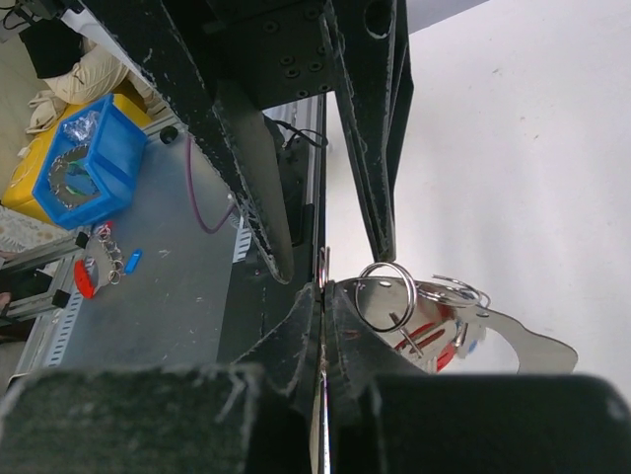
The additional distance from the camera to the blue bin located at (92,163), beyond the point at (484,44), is 183 millimetres.
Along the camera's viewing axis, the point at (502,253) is 433 millimetres out.
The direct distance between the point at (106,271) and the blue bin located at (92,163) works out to 197 millimetres.
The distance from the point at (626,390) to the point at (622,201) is 179 millimetres.
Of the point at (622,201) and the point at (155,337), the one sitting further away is the point at (155,337).
